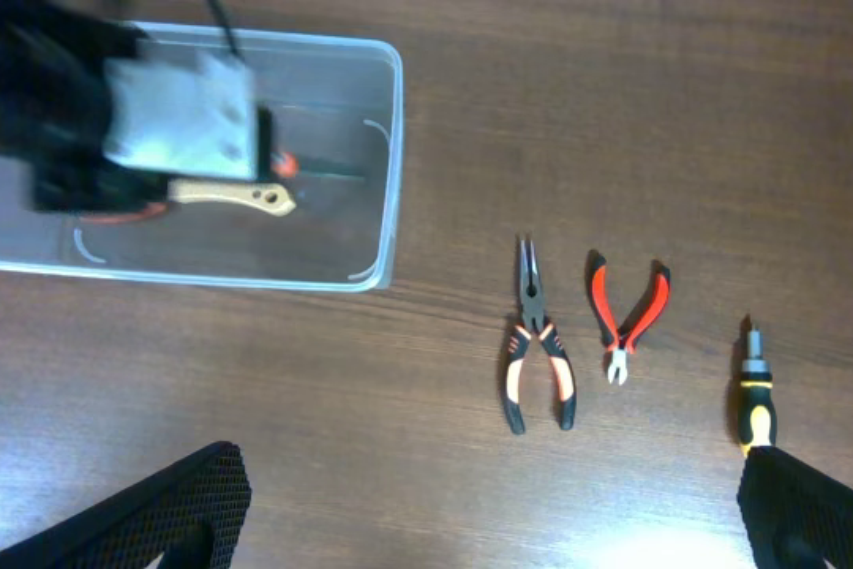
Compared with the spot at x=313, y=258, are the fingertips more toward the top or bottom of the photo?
bottom
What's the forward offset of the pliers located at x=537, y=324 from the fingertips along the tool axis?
about 0.317 m
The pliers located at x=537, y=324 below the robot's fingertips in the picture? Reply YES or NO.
NO
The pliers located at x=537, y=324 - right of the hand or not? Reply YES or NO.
YES
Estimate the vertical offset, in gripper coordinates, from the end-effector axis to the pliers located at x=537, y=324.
0.146 m down
